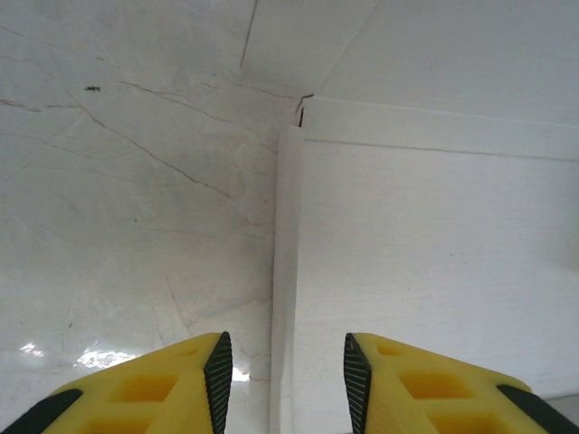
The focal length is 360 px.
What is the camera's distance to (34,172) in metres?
0.12

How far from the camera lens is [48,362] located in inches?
4.89

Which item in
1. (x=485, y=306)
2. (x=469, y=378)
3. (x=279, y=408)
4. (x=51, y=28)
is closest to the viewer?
(x=469, y=378)

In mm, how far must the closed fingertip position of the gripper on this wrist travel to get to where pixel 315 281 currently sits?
57

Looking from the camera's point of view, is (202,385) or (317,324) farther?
(317,324)

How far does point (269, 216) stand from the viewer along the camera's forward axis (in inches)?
5.50

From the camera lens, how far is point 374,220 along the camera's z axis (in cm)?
15.2

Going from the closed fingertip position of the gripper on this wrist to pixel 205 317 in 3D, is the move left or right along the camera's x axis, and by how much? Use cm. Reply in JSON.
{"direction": "left", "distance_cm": 3.1}

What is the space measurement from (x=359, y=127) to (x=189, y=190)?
0.239 ft

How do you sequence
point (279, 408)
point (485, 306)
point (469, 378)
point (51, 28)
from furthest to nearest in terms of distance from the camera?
point (485, 306) → point (279, 408) → point (51, 28) → point (469, 378)

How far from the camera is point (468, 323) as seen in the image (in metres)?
0.17

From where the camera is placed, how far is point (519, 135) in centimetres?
16.7

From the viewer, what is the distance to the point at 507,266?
0.569 feet

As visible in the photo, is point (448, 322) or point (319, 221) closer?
point (319, 221)

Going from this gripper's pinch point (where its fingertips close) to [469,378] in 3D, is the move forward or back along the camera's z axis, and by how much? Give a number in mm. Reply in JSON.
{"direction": "back", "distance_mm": 27}

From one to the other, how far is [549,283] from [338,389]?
4.86 inches

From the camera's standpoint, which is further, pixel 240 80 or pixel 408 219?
pixel 408 219

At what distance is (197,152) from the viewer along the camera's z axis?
13.0 centimetres

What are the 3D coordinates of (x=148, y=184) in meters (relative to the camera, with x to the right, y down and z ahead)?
(-0.049, -0.012, 0.127)

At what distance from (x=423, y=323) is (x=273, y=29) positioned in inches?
5.57

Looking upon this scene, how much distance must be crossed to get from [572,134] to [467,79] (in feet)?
0.22

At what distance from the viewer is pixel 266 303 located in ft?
0.47

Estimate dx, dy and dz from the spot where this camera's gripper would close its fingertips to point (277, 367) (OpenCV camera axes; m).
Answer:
(-0.004, 0.027, 0.054)

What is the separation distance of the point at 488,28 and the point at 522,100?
3.7 cm

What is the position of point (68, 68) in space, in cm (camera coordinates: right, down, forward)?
(-7.2, -5.0, 11.7)

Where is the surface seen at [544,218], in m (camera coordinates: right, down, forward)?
(0.130, 0.000, 0.176)

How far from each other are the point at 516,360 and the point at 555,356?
0.03 m
